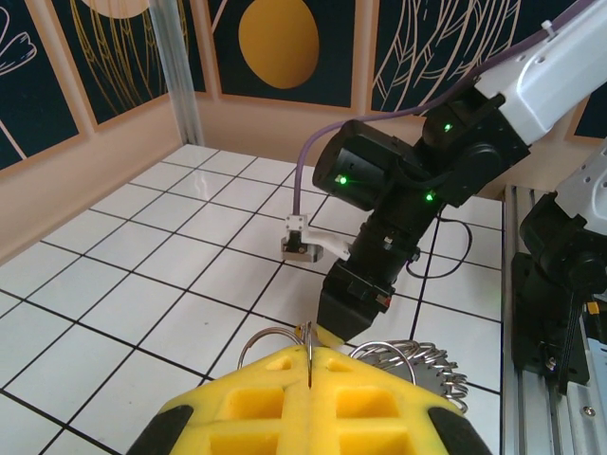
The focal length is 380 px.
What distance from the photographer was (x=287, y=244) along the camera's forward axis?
0.39 metres

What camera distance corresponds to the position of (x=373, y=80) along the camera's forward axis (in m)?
0.71

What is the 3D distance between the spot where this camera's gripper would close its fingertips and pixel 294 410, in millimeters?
31

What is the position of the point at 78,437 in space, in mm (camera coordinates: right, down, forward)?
(-220, 204, 365)

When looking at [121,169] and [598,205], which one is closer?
[598,205]

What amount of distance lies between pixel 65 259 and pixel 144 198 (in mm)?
183

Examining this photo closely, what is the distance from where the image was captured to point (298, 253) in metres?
0.39

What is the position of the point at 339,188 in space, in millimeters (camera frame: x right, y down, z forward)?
(33, -37, 335)

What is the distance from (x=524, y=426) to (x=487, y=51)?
554mm

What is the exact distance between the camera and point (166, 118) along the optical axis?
0.89 metres

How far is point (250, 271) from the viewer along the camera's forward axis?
0.55 m

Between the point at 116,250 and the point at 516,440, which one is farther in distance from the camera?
the point at 116,250

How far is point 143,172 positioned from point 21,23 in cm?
32.0

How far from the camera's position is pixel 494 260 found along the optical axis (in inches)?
21.70

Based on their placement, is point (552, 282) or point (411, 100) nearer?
point (552, 282)

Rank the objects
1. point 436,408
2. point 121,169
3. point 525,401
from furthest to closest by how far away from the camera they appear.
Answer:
point 121,169, point 525,401, point 436,408

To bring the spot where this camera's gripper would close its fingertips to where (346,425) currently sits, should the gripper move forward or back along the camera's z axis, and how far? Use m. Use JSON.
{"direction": "back", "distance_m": 0.034}

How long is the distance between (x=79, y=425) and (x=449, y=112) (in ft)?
1.51

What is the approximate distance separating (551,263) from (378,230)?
7.65 inches

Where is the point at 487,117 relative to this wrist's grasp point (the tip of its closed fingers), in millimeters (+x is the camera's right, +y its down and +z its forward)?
(140, -120, 190)

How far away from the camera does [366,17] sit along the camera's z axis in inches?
25.88

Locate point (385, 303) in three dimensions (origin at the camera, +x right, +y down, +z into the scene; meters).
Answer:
(0.080, 0.070, 0.356)

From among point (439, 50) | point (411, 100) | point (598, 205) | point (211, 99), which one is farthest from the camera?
point (211, 99)

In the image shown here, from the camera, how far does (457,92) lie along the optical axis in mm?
312

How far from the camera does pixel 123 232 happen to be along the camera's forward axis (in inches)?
24.73

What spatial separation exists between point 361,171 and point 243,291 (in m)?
0.27

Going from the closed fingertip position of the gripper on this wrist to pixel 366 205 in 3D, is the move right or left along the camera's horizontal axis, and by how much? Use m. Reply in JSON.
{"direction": "right", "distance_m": 0.058}
